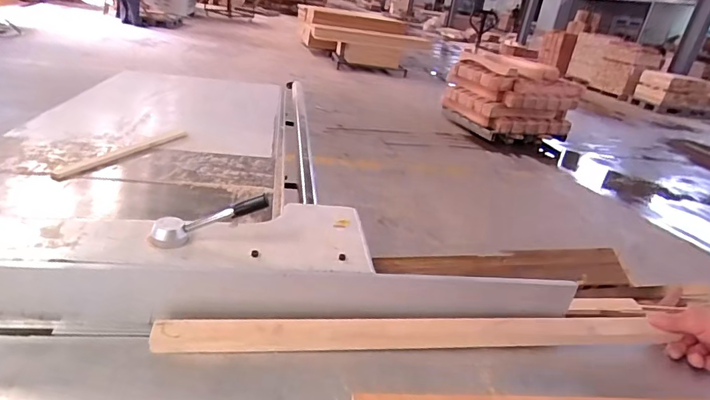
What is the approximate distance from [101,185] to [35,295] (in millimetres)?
386

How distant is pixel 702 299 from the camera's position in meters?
1.28

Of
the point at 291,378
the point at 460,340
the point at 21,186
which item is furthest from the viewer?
the point at 21,186

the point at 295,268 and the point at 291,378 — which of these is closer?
the point at 291,378

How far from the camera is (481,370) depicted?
0.56 meters

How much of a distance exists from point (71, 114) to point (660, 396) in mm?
1442

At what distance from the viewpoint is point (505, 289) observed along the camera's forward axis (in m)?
0.60

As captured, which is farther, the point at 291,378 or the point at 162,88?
the point at 162,88

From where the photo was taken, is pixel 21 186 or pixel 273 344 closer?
pixel 273 344

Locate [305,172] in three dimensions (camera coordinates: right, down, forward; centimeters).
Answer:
(-13.3, -7.4, 119.7)

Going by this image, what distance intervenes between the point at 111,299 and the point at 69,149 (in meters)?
0.62

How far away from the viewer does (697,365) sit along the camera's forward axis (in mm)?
594

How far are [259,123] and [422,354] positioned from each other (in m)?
1.07

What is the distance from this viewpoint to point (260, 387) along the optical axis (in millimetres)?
487

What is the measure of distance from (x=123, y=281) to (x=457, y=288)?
40.8 cm

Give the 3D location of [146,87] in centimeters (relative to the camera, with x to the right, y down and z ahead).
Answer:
(-77.8, -41.9, 166.9)

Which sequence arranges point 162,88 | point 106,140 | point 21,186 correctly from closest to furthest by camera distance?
1. point 21,186
2. point 106,140
3. point 162,88

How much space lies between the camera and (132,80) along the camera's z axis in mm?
1662

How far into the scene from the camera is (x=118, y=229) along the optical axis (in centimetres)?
63.3

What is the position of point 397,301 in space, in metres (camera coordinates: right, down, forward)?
(0.054, 0.130, 0.575)

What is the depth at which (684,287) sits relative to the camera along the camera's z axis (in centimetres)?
129.7

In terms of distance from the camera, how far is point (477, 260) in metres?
1.38

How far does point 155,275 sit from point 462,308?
1.270 ft
